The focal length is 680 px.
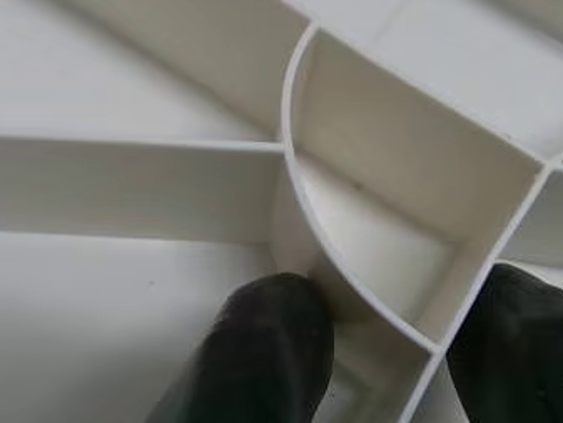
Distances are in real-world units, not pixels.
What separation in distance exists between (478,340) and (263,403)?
0.099 ft

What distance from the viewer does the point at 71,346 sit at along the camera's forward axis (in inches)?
4.41

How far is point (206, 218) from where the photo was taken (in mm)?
111

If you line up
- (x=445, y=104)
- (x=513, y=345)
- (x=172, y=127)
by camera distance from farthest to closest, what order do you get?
(x=172, y=127)
(x=445, y=104)
(x=513, y=345)

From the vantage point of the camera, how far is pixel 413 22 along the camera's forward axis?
0.139 m

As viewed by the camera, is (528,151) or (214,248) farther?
(214,248)

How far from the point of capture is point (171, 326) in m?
0.113

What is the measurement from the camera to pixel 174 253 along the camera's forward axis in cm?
11.9

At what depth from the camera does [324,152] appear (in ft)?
0.398

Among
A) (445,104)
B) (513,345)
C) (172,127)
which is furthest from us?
(172,127)

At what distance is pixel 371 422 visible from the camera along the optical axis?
0.097 metres

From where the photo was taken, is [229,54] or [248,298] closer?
[248,298]

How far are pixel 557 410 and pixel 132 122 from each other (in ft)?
0.293

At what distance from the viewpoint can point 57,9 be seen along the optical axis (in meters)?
0.139

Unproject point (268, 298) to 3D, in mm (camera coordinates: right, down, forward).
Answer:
(-1, 10, 81)

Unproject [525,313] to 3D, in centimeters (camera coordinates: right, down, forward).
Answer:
(2.7, 1.1, 7.3)

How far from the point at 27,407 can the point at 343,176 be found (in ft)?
0.214

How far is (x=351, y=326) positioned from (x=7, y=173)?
5.4 cm

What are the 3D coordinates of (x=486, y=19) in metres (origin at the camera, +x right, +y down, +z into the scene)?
(0.042, -0.039, 0.139)

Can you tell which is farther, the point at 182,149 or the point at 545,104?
the point at 545,104

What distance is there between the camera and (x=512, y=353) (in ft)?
0.232
